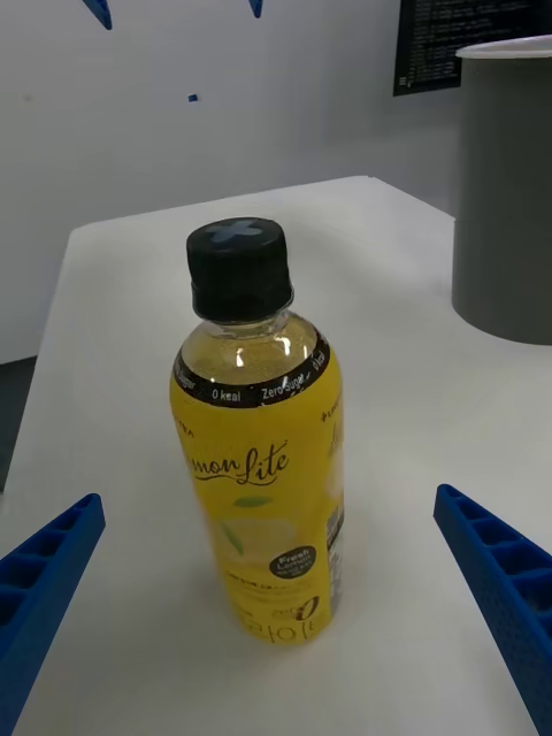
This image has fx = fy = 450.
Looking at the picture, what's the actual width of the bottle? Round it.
6 centimeters
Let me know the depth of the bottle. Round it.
15 centimeters
